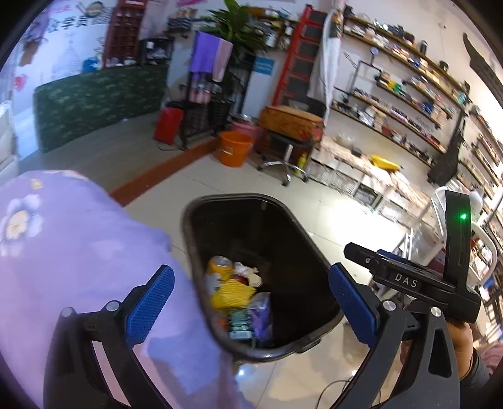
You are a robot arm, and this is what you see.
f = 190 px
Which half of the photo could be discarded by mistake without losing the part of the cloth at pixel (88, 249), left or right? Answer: right
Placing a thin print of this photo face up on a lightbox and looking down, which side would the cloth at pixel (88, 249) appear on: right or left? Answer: left
